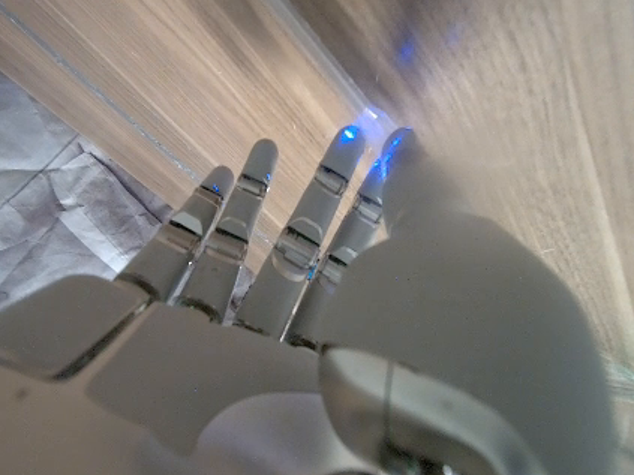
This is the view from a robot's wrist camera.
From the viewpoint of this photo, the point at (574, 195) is 16 centimetres away.
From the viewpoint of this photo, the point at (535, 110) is 14 centimetres away.
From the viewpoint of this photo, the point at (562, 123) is 14 centimetres away.
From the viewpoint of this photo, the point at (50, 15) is 25 centimetres away.
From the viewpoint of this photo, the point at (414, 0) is 12 centimetres away.
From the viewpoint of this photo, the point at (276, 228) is 40 centimetres away.
